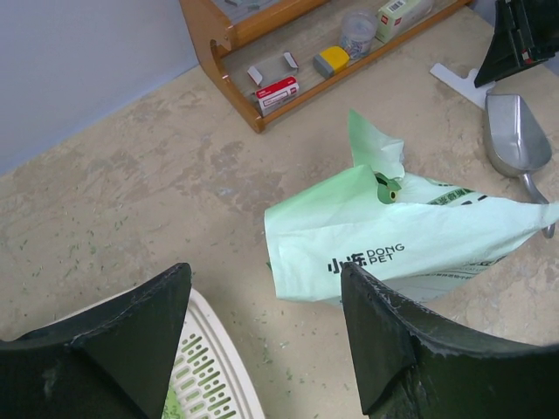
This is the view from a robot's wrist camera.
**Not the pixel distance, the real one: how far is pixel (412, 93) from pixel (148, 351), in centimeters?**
58.4 cm

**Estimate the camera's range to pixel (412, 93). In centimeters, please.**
56.6 cm

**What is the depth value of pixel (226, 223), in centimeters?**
49.9 cm

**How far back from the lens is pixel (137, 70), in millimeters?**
558 mm

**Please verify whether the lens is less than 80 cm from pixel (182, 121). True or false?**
true

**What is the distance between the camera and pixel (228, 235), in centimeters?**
49.3 cm

